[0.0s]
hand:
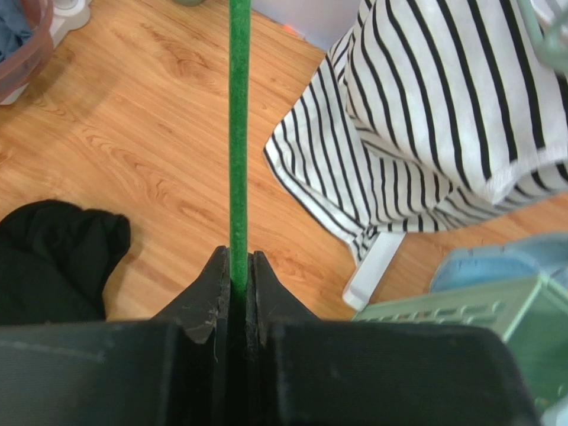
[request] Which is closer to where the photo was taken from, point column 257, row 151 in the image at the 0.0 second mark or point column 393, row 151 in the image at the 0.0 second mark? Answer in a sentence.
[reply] The nearer to the camera, of point column 257, row 151 in the image at the 0.0 second mark and point column 393, row 151 in the image at the 0.0 second mark, is point column 393, row 151 in the image at the 0.0 second mark.
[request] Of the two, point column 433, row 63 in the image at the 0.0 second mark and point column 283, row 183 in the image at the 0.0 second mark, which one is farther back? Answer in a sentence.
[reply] Comparing how far point column 433, row 63 in the image at the 0.0 second mark and point column 283, row 183 in the image at the 0.0 second mark are from the camera, the farther is point column 283, row 183 in the image at the 0.0 second mark.
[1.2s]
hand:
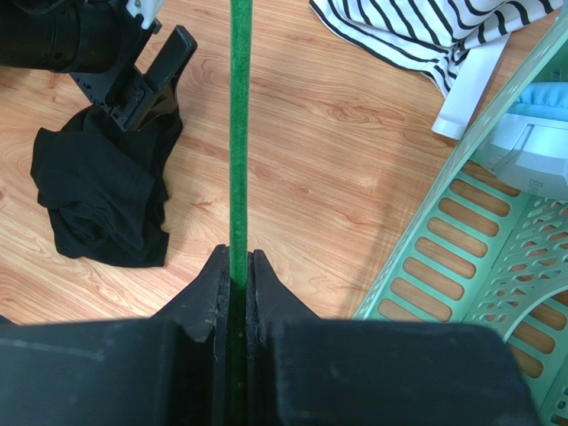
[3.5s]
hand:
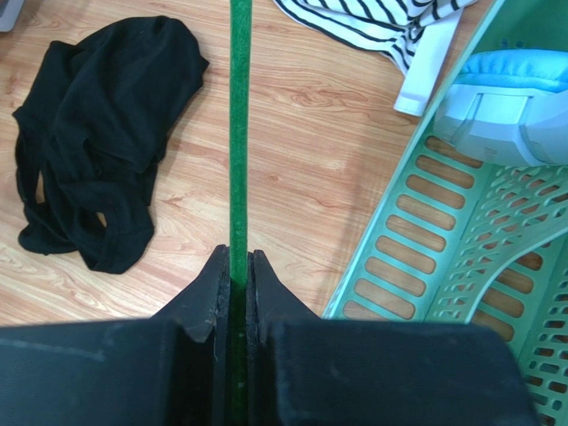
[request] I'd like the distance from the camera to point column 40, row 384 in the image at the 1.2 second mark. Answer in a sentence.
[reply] The range from the camera to point column 40, row 384 in the image at the 1.2 second mark is 29 millimeters.
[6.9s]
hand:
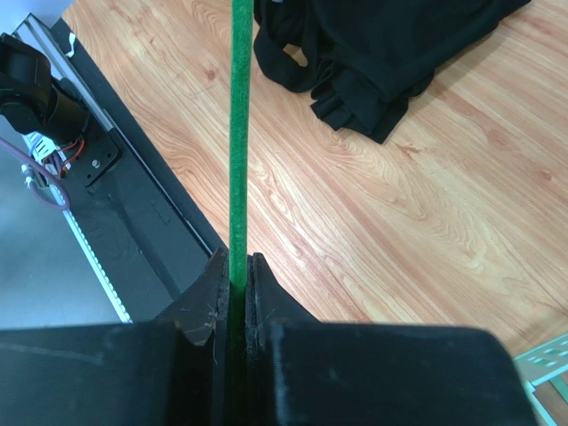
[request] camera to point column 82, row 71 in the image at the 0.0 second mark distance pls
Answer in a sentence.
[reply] The distance between the lens and point column 82, row 71 in the image at the 0.0 second mark is 518 millimeters.
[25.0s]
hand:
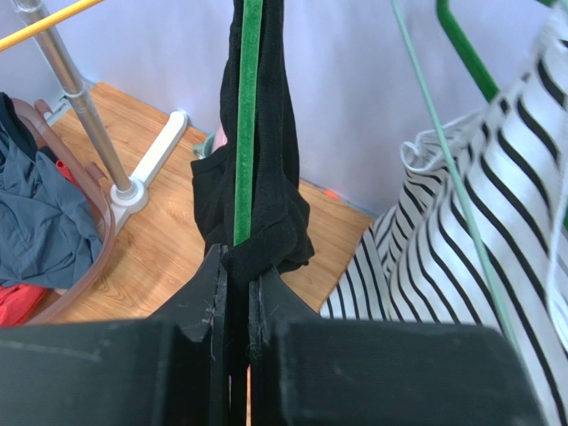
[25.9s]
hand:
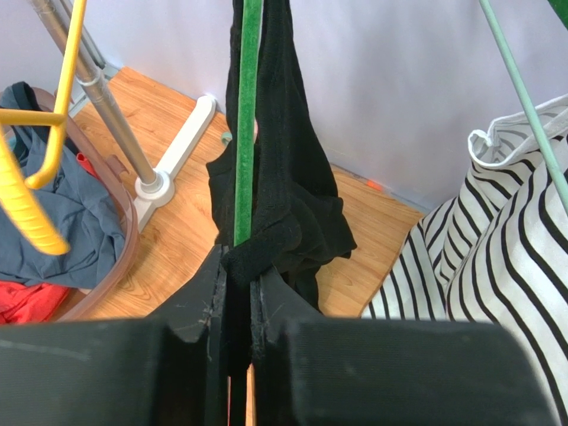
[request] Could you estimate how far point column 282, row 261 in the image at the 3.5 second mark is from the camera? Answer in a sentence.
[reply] Looking through the camera, point column 282, row 261 in the image at the 3.5 second mark is about 385 millimeters away.
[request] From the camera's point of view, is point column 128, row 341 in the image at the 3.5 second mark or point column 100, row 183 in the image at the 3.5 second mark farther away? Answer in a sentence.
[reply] Of point column 100, row 183 in the image at the 3.5 second mark and point column 128, row 341 in the image at the 3.5 second mark, the camera is farther from point column 100, row 183 in the image at the 3.5 second mark.
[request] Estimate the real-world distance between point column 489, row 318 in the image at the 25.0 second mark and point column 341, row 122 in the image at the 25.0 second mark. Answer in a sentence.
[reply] The real-world distance between point column 489, row 318 in the image at the 25.0 second mark and point column 341, row 122 in the image at the 25.0 second mark is approximately 305 millimeters.
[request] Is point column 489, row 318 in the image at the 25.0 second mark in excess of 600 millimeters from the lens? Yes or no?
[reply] no
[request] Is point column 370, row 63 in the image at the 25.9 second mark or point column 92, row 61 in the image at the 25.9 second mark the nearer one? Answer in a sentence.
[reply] Between point column 370, row 63 in the image at the 25.9 second mark and point column 92, row 61 in the image at the 25.9 second mark, the lens is nearest to point column 92, row 61 in the image at the 25.9 second mark.
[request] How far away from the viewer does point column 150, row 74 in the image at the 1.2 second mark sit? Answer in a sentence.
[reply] The distance from the camera to point column 150, row 74 in the image at the 1.2 second mark is 301 millimeters.
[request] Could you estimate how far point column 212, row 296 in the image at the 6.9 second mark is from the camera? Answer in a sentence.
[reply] Point column 212, row 296 in the image at the 6.9 second mark has a depth from the camera of 92 millimeters.
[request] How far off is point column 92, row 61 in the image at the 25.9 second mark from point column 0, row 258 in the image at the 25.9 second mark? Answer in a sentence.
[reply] The distance of point column 0, row 258 in the image at the 25.9 second mark from point column 92, row 61 in the image at the 25.9 second mark is about 319 millimeters.
